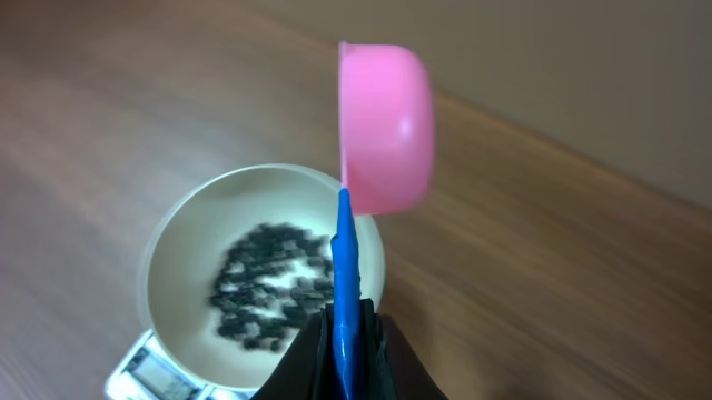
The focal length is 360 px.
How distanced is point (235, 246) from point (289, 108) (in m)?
0.21

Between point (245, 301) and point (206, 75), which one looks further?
point (206, 75)

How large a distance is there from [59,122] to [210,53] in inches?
8.27

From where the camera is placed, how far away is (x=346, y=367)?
0.07 metres

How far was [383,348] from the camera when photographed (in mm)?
72

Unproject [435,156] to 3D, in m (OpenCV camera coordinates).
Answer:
(0.099, -0.052, 0.431)

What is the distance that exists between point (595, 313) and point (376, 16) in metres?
0.42

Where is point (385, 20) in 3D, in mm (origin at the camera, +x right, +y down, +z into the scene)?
(42, -226, 455)

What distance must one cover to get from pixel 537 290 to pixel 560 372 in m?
0.07

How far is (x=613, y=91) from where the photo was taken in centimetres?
36.4

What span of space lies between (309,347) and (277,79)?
470 mm

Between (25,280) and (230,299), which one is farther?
(25,280)

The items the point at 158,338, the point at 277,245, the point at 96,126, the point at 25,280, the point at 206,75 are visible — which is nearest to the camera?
the point at 158,338

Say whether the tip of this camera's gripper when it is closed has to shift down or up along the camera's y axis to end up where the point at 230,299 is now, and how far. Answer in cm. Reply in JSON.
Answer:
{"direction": "down", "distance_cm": 5.0}

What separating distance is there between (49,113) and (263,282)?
385 millimetres

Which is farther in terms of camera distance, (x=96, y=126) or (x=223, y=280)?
(x=96, y=126)

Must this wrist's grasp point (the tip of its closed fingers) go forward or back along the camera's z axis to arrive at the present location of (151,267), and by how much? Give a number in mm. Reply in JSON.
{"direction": "forward", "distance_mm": 161}

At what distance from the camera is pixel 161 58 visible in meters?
0.51

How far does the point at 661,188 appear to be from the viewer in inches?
16.19

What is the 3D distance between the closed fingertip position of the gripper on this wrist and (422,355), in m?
0.26

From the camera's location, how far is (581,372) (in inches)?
12.53

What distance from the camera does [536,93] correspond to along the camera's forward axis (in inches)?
16.27

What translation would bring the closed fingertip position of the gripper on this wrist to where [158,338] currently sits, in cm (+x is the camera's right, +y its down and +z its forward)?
(-12.5, 5.5, 13.6)

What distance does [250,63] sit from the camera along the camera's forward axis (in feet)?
1.65

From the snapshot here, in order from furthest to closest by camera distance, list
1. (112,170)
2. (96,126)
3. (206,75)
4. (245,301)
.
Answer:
(206,75)
(96,126)
(112,170)
(245,301)

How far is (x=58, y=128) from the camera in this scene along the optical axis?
0.44m

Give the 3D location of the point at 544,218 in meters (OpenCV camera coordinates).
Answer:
(0.210, 0.021, 0.393)
